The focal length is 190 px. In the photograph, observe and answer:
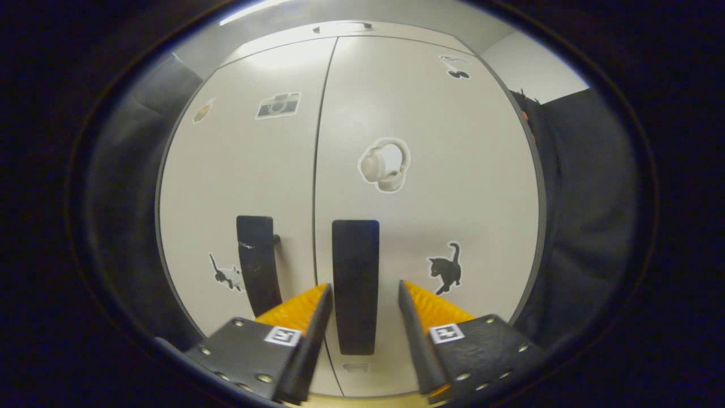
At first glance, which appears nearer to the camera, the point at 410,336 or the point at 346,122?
the point at 410,336

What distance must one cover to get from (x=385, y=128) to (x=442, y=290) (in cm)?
19.3

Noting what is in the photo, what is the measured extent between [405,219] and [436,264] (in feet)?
0.19

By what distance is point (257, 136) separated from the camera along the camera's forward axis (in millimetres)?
160

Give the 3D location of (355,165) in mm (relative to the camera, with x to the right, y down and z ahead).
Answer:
(-7, -45, 161)

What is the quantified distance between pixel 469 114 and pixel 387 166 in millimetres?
135

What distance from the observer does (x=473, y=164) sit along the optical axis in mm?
159

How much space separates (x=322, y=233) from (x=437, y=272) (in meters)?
0.12

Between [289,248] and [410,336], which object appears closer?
[410,336]

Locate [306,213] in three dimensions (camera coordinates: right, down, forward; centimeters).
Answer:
(-5.2, 0.5, 16.0)

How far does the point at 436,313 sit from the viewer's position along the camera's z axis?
88 mm

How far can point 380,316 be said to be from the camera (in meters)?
0.15

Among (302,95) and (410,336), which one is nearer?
(410,336)

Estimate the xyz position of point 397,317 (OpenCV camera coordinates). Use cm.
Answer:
(3.5, 12.8, 15.4)

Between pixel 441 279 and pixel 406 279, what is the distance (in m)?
0.04

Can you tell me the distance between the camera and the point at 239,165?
159mm

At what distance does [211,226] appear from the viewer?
159 millimetres

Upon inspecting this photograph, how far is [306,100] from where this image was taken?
6.46 inches

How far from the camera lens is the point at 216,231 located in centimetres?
15.8

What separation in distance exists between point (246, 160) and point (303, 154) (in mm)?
68

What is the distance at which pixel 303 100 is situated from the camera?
164mm
